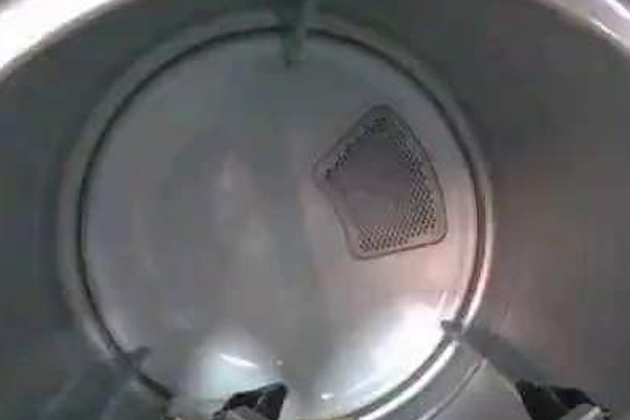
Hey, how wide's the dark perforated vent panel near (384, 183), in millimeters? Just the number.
152

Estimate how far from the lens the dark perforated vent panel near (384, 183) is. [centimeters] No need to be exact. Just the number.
74

